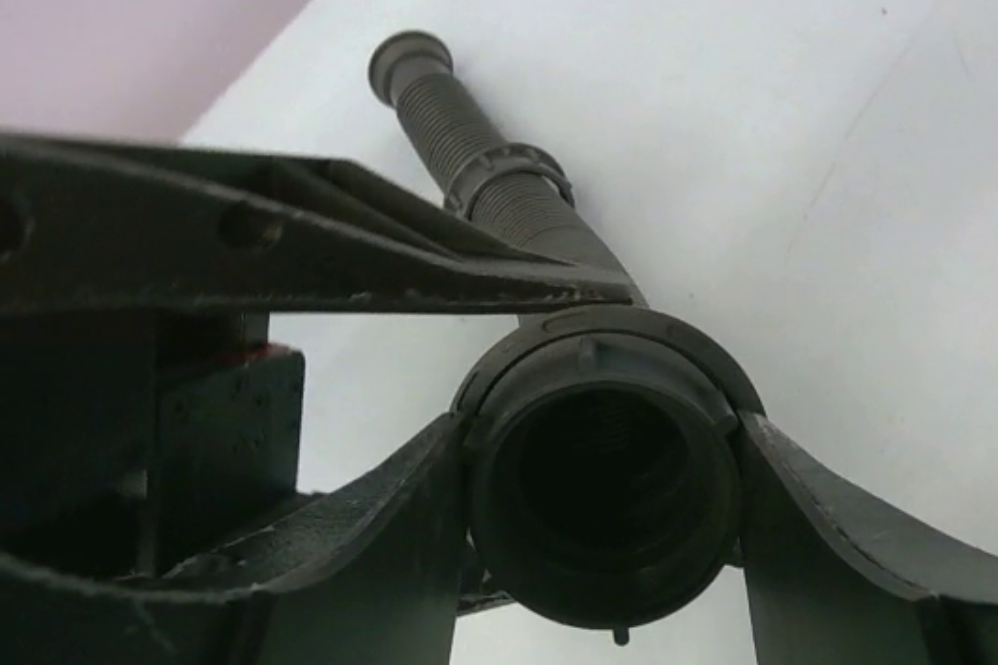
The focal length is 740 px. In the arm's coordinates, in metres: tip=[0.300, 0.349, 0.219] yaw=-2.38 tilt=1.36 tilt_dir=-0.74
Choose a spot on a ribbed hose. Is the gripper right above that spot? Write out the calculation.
Ribbed hose: pixel (469, 147)
Going straight down, the gripper lands at: (601, 430)
Error right in the picture ≈ -0.118 m
Error up in the picture ≈ 0.214 m
Picture right, in the arm's axes = (cos(yaw), sin(yaw)) = (cos(-2.38), sin(-2.38)) = (-0.724, -0.690)
Picture up, in the arm's axes = (-sin(yaw), cos(yaw)) = (0.690, -0.724)
Move = error right × picture right + error up × picture up = -0.118 × (-0.724, -0.690) + 0.214 × (0.690, -0.724) = (0.233, -0.074) m
Target = tip + move = (0.300, 0.349) + (0.233, -0.074) = (0.533, 0.275) m
Distance to move = √(0.233² + (-0.074)²) = 0.244 m
Lined up (within 0.02 m)? 0.244 ≥ 0.02, so no
